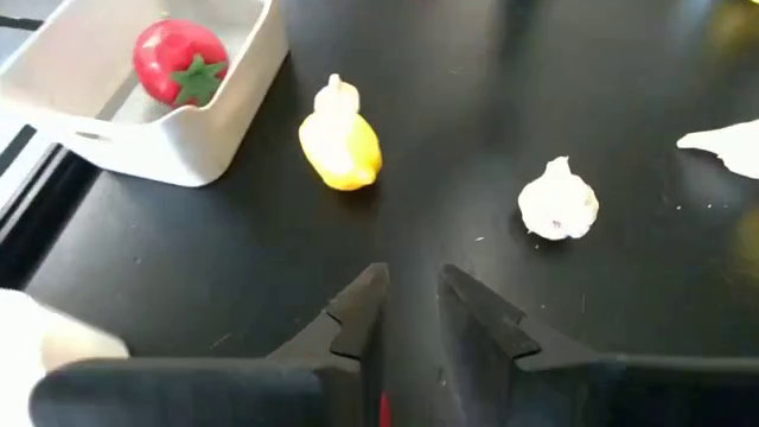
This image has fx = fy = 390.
If the tomato near 180,59 tows the garlic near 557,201 behind it, which way is the pair heading in the image, right or left?
Answer:
left
Using pixel coordinates with the origin at the top-left corner, does the garlic have a larger x value than the tomato near 180,59?
Answer:
yes
If y increases upward from the bottom of the image, is the y of the garlic minus the y of the tomato near 180,59 positive or negative?
Answer:
negative
